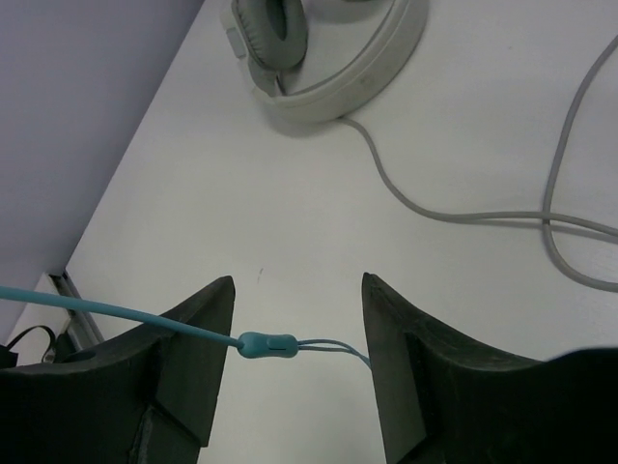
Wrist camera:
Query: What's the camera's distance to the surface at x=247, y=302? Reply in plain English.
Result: The z-distance from the camera to the surface at x=247, y=302 is 0.346 m.
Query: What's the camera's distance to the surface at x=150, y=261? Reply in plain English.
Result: The z-distance from the camera to the surface at x=150, y=261 is 0.474 m.
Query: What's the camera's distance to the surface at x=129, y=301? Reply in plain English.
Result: The z-distance from the camera to the surface at x=129, y=301 is 0.475 m.
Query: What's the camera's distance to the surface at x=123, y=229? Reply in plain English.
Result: The z-distance from the camera to the surface at x=123, y=229 is 0.550 m.
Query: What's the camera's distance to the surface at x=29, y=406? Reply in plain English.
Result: The z-distance from the camera to the surface at x=29, y=406 is 0.047 m.
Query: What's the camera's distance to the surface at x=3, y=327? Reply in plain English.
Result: The z-distance from the camera to the surface at x=3, y=327 is 0.669 m.
